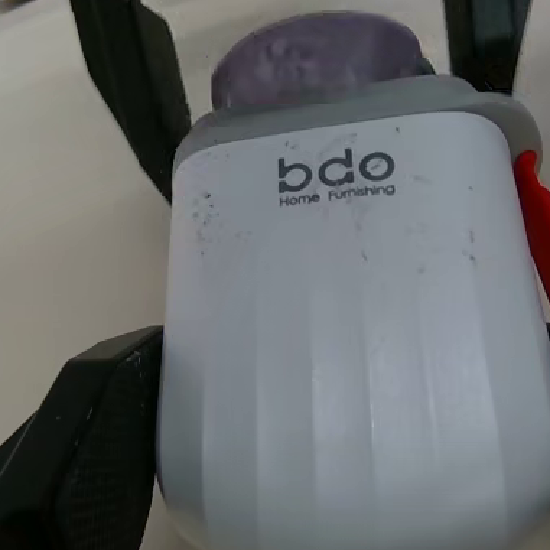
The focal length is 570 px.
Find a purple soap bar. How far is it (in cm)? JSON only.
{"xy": [344, 51], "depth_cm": 10.9}
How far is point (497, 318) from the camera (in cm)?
8.1
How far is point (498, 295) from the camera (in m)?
0.08
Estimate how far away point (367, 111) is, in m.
0.10
